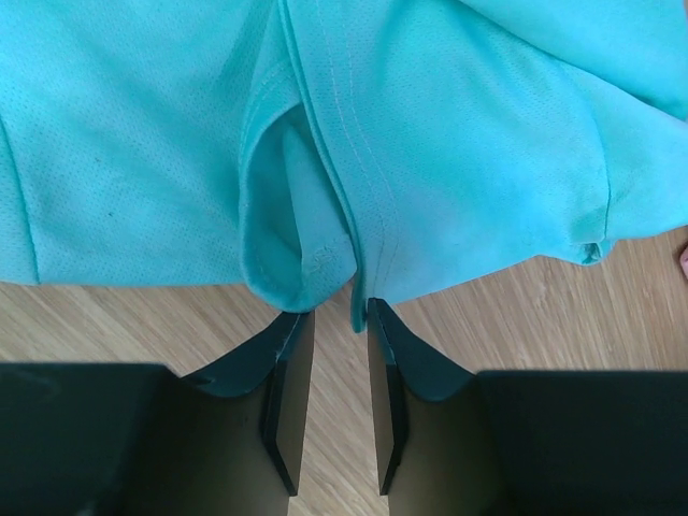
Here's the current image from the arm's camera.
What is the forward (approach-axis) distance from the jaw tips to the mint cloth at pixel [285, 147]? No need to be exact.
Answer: 0.03 m
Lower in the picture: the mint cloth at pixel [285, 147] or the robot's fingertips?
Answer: The robot's fingertips
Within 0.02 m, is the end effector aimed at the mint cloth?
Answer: No
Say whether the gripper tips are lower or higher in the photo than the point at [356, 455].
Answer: Higher
